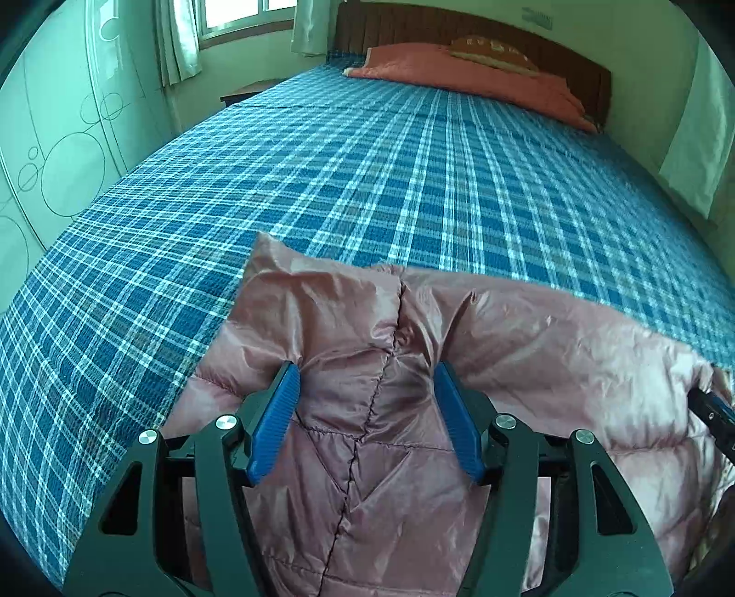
1. Estimate the distance from the camera to the spot at (334, 177). Use centimeters. Roughly is fine. Tell me briefly.
Approximately 29 centimeters.
2. I'm checking: the spot at (362, 333) further than 8 centimeters from the camera? Answer yes or no.
yes
3. Find the distance between the spot at (310, 183) and the camera. Use centimeters. Roughly is fine. Tell me briefly.
It's about 28 centimeters away.
4. Tell me how far into the scene the spot at (175, 216) sits, measured from the camera. Use centimeters. Roughly is fine. Tell me briefly.
That's 24 centimeters.
